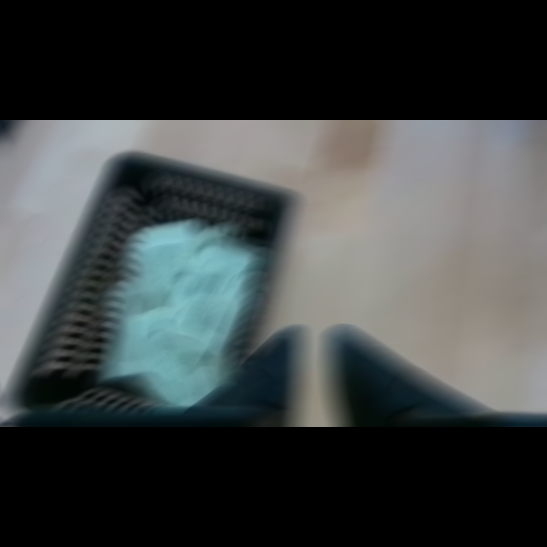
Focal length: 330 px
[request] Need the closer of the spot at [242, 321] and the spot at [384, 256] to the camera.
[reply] the spot at [242, 321]
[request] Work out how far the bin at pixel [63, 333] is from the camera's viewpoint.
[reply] approx. 7.3 in
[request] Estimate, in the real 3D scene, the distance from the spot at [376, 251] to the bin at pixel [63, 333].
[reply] approx. 8.5 in
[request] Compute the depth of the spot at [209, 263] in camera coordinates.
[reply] approx. 7.8 in
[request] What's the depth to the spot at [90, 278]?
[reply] approx. 7.8 in
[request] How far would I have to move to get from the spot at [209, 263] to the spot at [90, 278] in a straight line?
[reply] approx. 2.8 in
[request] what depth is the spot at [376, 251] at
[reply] approx. 10.0 in
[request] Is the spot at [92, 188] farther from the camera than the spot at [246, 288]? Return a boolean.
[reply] true
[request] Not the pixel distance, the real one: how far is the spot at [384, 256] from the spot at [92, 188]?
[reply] approx. 9.0 in
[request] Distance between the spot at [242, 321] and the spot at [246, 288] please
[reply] approx. 0.8 in
